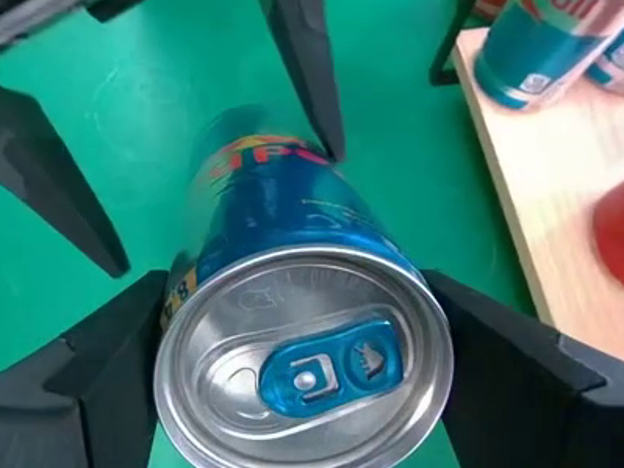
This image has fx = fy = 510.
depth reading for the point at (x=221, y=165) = 13.3 centimetres
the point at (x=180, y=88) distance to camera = 33.8 centimetres
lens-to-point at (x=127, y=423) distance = 7.5 centimetres
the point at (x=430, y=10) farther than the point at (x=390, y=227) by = 5.6 centimetres
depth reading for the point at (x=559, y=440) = 7.0 centimetres
